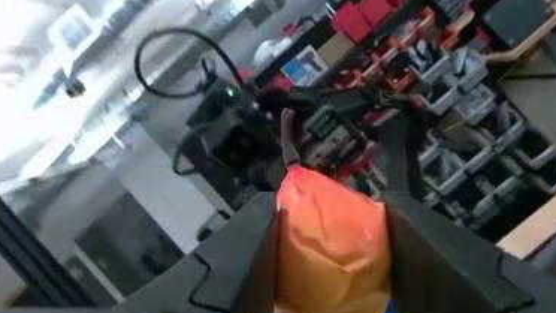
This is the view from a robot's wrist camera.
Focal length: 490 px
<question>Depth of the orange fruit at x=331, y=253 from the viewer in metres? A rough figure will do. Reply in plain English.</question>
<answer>Approximately 0.1 m.</answer>
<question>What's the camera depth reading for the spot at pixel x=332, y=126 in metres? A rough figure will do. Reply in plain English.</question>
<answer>0.5 m from the camera.</answer>
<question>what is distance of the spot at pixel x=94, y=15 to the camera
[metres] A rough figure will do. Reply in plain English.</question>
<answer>It's 3.9 m away.</answer>
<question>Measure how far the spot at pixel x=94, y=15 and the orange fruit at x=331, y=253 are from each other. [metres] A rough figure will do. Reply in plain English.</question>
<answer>Estimated: 4.2 m.</answer>
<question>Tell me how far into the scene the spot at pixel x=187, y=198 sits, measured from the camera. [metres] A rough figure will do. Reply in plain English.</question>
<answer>4.9 m, roughly.</answer>
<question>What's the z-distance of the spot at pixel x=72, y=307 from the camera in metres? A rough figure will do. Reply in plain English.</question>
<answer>About 0.6 m from the camera.</answer>
